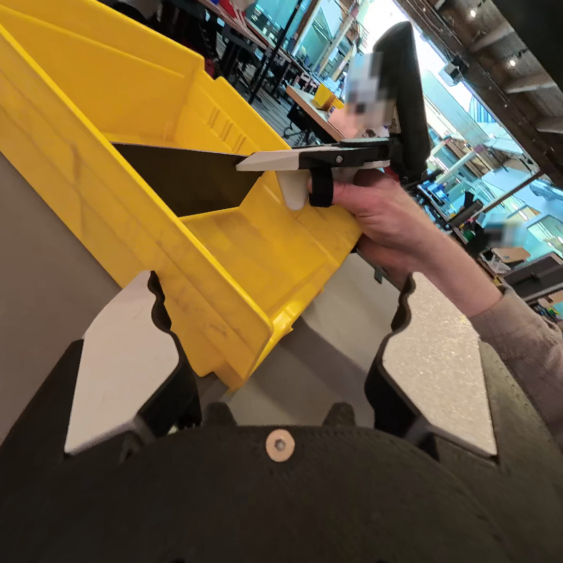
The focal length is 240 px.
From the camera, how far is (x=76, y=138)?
11.9cm

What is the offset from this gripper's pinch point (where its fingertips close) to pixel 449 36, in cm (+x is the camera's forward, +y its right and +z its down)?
(485.2, 355.0, -517.7)

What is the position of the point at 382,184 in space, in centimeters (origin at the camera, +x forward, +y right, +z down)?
(23.4, 10.0, -9.6)

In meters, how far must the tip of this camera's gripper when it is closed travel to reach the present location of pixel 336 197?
0.13

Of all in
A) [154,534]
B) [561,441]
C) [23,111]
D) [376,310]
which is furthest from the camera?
[376,310]

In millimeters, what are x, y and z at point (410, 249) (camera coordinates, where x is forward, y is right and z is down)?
(248, 135, -34)

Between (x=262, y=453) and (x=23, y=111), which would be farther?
(x=23, y=111)

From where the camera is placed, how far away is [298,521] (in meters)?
0.04

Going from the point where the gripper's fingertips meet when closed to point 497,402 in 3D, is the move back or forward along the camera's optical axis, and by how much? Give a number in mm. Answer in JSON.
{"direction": "back", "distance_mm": 82}

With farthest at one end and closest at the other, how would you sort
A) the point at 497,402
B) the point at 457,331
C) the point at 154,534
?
the point at 457,331
the point at 497,402
the point at 154,534

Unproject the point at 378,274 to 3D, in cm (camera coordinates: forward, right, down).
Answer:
(50.1, 20.7, -1.5)

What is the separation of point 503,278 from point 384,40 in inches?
81.57

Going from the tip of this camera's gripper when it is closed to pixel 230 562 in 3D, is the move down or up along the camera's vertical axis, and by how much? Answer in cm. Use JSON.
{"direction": "down", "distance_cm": 5.4}

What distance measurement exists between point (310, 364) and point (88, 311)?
18.8 centimetres

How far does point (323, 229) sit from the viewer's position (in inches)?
10.93

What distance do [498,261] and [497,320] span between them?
324.5cm

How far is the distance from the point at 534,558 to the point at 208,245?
0.25 meters

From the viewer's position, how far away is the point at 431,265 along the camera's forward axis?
0.25m

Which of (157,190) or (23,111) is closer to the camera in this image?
(23,111)

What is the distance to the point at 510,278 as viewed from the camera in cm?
160.8

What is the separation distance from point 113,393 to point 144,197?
0.09m

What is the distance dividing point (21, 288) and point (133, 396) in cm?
14.1

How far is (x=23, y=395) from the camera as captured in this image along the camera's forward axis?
0.12m

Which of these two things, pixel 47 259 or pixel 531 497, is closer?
pixel 531 497

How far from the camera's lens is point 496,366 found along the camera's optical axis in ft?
0.23

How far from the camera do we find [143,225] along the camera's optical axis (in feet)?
0.40

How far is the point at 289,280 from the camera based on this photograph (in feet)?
0.95
